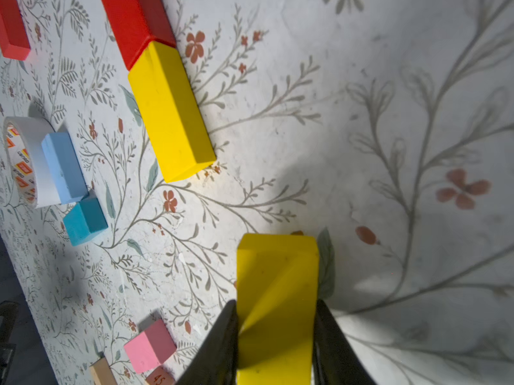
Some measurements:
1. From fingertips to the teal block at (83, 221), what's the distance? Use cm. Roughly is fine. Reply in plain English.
Straight-line range from the fingertips to the teal block at (83, 221): 20cm.
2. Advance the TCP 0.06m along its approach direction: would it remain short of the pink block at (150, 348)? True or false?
False
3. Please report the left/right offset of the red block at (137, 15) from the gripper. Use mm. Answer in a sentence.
The lateral offset of the red block at (137, 15) from the gripper fingertips is 70mm to the left.
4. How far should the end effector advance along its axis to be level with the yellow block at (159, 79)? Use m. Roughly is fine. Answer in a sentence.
In the gripper's forward direction, the gap from the tips to the yellow block at (159, 79) measures 0.06m.
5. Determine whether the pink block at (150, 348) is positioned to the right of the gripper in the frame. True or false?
False
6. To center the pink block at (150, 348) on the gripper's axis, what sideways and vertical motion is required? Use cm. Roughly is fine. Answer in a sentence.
It's 10cm to the left and 10cm down in the gripper's frame.
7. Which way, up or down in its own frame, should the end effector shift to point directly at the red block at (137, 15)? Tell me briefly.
You'd move up.
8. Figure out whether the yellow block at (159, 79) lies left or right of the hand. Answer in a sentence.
Horizontally, the yellow block at (159, 79) is offset from the gripper to the left.
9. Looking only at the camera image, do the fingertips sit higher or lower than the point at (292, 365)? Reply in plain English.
The fingertips are higher in the camera image.
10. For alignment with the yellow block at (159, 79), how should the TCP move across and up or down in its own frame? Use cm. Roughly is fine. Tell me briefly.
Shift 6cm to the left and 8cm up.
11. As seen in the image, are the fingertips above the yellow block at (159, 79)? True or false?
False.
